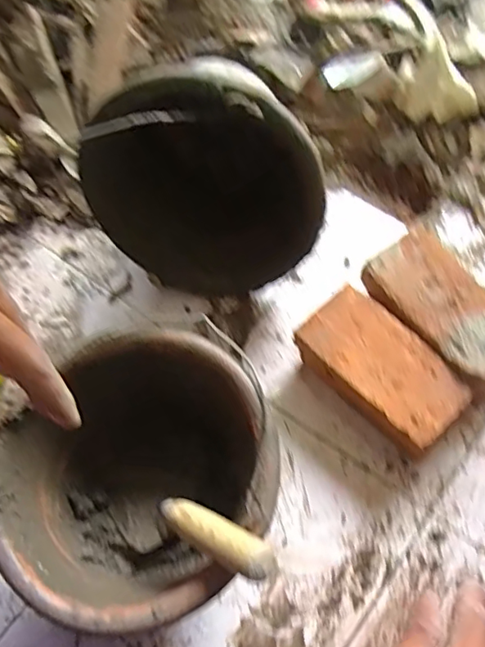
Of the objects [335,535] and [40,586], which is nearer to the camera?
[40,586]

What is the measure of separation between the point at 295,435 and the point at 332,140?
410 millimetres

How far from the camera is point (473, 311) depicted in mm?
589

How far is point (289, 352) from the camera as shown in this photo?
26.25 inches

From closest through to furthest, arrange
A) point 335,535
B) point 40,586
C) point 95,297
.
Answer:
point 40,586 → point 335,535 → point 95,297

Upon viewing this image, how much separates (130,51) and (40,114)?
0.14 meters

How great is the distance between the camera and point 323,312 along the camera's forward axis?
23.78 inches

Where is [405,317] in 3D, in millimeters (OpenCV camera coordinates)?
(182, -2, 601)

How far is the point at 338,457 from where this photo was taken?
2.003 ft

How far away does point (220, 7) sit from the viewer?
2.679ft

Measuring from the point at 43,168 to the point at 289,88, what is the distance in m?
0.34

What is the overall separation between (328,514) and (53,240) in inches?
19.54

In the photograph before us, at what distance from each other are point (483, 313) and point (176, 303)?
1.203 feet

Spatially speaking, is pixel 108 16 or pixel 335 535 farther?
pixel 108 16

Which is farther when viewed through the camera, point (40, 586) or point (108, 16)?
point (108, 16)

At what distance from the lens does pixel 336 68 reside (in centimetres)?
72.6

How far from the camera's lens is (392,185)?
0.76 meters

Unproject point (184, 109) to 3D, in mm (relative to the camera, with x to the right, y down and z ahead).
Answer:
(-48, -185, 538)

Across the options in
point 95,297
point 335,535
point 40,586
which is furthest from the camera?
point 95,297

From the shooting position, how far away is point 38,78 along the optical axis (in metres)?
0.79

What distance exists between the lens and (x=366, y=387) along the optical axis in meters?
0.56

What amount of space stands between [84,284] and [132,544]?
352mm

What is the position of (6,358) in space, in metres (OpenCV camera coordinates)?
(-0.109, 0.020, 0.268)
